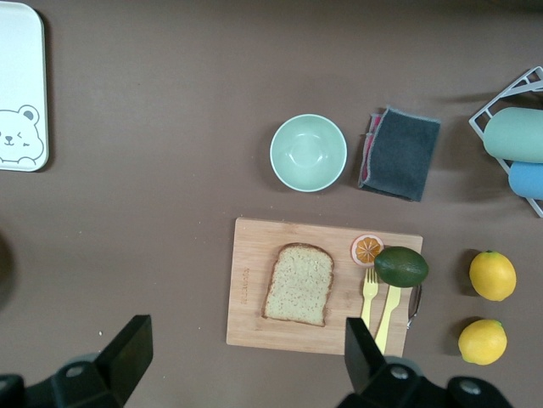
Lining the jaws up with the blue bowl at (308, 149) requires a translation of 7 cm right and 11 cm up.
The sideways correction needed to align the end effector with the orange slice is 18 cm right.
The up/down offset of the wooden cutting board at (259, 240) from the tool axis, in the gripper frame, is 5 cm down.
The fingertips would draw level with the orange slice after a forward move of 40 cm.
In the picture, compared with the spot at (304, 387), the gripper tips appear higher.
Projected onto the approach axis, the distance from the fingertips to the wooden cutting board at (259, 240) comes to 41 cm.
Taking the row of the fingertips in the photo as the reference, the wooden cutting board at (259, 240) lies above it.
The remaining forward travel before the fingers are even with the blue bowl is 40 cm.
